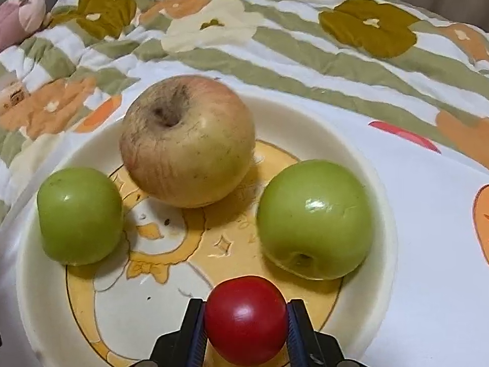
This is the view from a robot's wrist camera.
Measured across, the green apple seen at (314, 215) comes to 50 mm.
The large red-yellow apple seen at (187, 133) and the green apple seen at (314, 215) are 64 mm apart.
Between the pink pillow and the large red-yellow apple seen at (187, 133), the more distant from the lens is the pink pillow.
